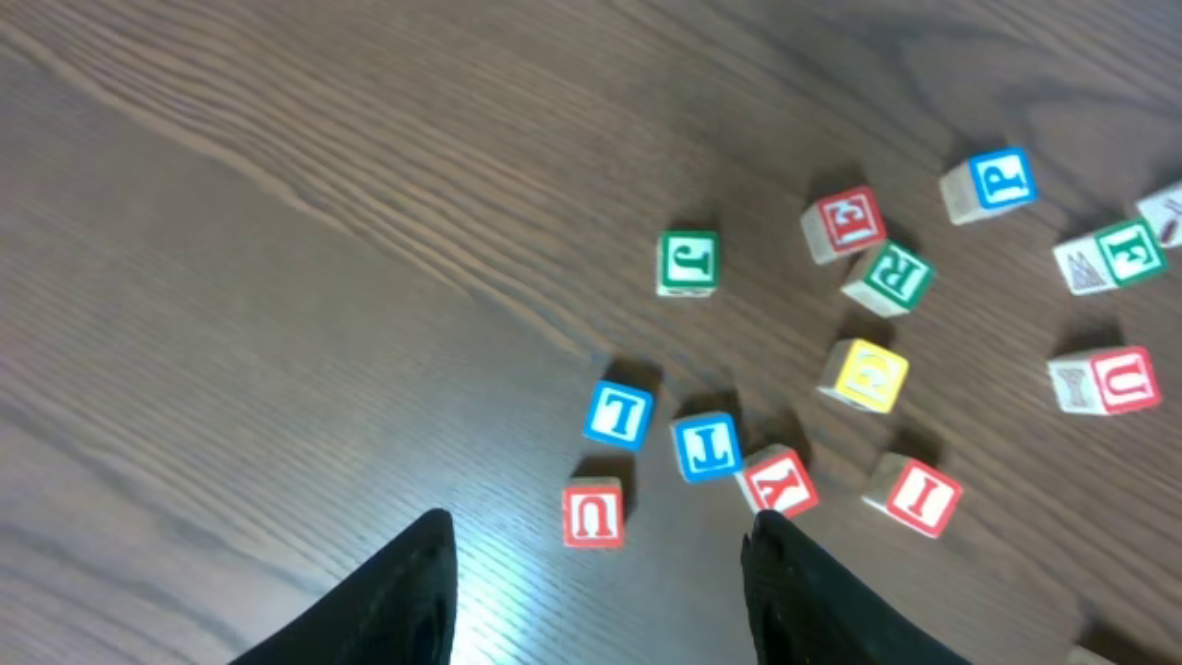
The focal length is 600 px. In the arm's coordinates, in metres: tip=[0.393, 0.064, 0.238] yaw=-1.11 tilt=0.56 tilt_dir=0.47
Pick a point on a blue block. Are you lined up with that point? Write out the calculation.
Blue block: at (621, 405)
Going straight down, the gripper lands at: (594, 442)
Error right in the image ≈ 0.014 m
Error up in the image ≈ 0.019 m
Image right, in the arm's axes = (cos(yaw), sin(yaw)) = (cos(-1.11), sin(-1.11)) = (0.445, -0.896)
Image up, in the arm's axes = (-sin(yaw), cos(yaw)) = (0.896, 0.445)
Move = error right × image right + error up × image up = 0.014 × (0.445, -0.896) + 0.019 × (0.896, 0.445) = (0.023, -0.004) m
New position = tip + move = (0.393, 0.064) + (0.023, -0.004) = (0.416, 0.060) m
Distance to move = √(0.023² + (-0.004)²) = 0.023 m
Lined up (within 0.02 m)? 0.023 ≥ 0.02, so no
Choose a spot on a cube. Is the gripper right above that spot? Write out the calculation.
Cube: at (987, 187)
Going straight down, the gripper lands at: (594, 442)
Error right in the image ≈ 0.207 m
Error up in the image ≈ 0.135 m
Image right, in the arm's axes = (cos(yaw), sin(yaw)) = (cos(-1.11), sin(-1.11)) = (0.445, -0.896)
Image up, in the arm's axes = (-sin(yaw), cos(yaw)) = (0.896, 0.445)
Move = error right × image right + error up × image up = 0.207 × (0.445, -0.896) + 0.135 × (0.896, 0.445) = (0.213, -0.125) m
New position = tip + move = (0.393, 0.064) + (0.213, -0.125) = (0.606, -0.061) m
Distance to move = √(0.213² + (-0.125)²) = 0.247 m
Lined up (within 0.02 m)? 0.247 ≥ 0.02, so no
